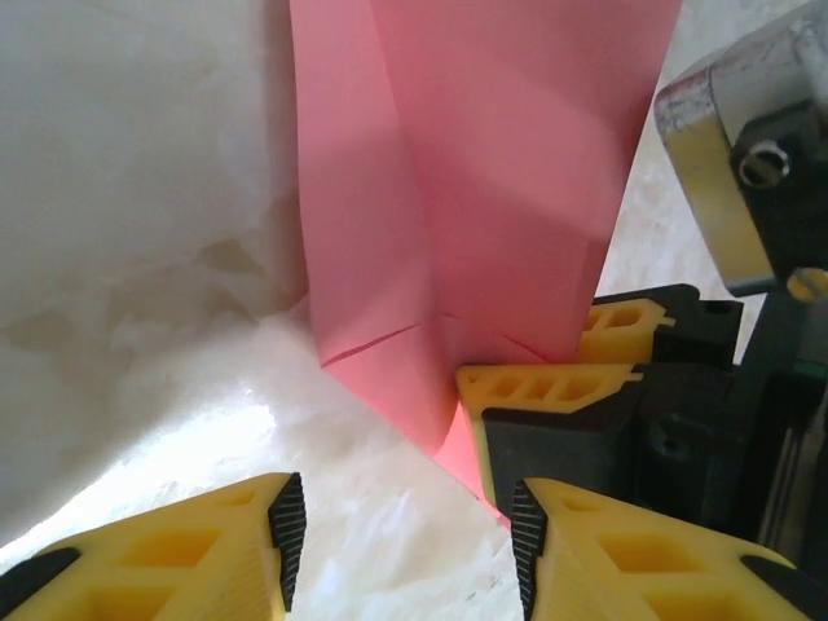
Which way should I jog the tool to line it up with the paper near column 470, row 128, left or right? To center on the paper, the arm must translate right.
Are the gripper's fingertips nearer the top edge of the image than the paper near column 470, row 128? No.
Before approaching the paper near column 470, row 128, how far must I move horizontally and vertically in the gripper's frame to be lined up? Aligning the claw with the paper near column 470, row 128 in the end effector's frame takes 1.5 cm right and 5.8 cm up.
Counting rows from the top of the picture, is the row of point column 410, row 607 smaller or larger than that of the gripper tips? The row number is larger for point column 410, row 607.
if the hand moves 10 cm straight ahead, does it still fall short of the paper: no
